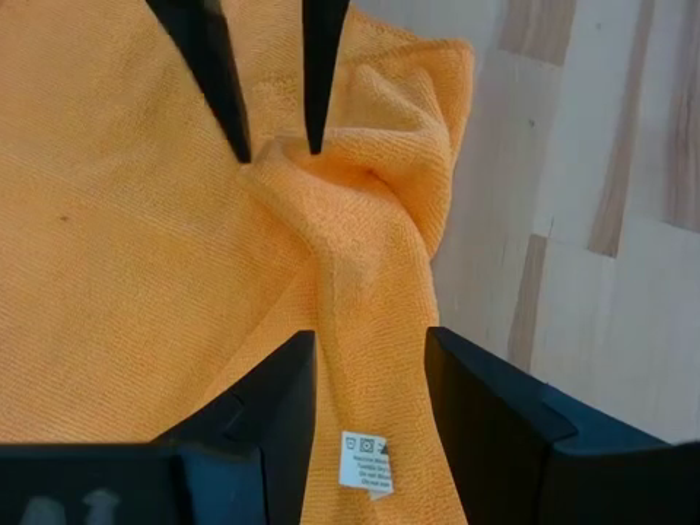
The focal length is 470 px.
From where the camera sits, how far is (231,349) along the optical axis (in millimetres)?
209

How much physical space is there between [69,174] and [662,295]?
0.295m

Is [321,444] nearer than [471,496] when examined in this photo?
No

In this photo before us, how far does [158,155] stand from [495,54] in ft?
0.617

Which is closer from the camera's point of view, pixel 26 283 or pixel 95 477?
pixel 95 477

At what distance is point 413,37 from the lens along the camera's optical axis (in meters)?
0.256

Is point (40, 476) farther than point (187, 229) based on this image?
No

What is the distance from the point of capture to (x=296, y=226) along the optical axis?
0.597 feet

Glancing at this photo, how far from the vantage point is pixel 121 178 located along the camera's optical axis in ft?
0.742

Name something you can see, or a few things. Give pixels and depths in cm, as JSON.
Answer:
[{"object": "raised ridge", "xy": [290, 174], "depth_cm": 18.2}, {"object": "white tag", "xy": [362, 460], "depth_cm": 19.4}]

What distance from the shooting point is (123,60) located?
0.243 metres

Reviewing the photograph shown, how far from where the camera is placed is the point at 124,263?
0.215 m

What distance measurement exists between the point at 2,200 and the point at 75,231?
4.0cm

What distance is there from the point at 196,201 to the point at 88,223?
52mm

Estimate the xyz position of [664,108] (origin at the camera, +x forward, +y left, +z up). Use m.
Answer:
(0.263, -0.169, 0.083)

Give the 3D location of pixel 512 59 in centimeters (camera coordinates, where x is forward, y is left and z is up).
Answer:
(26.3, -8.9, 11.1)

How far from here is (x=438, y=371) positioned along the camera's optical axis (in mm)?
97

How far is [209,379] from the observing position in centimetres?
20.5
